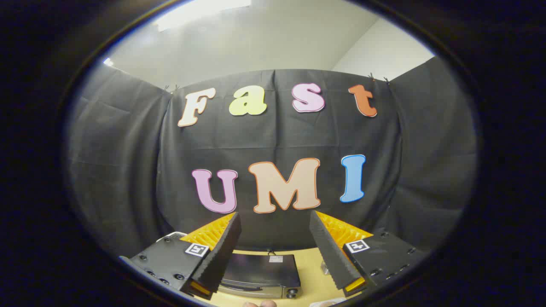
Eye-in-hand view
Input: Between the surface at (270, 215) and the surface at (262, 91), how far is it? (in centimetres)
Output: 86.1cm
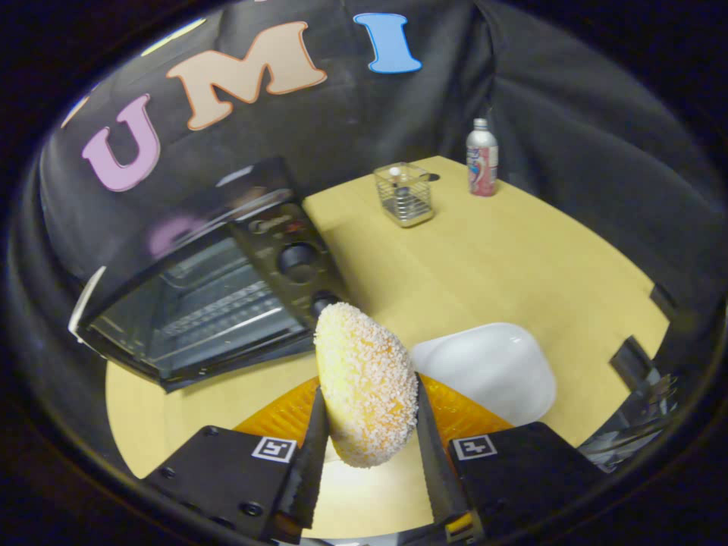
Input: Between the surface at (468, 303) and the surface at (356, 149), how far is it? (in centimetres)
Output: 56.4cm
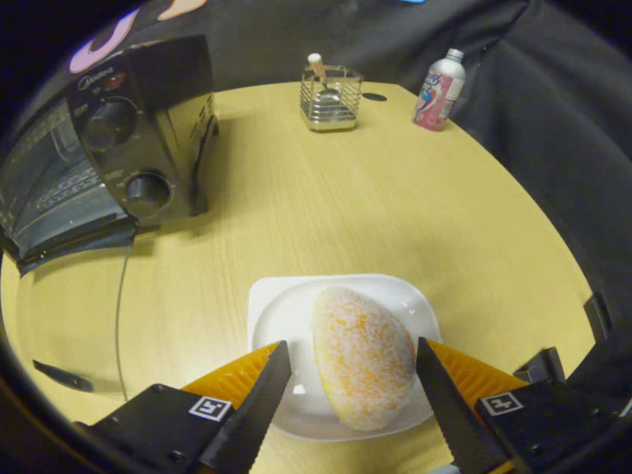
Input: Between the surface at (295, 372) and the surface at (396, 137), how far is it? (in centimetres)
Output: 37.1cm
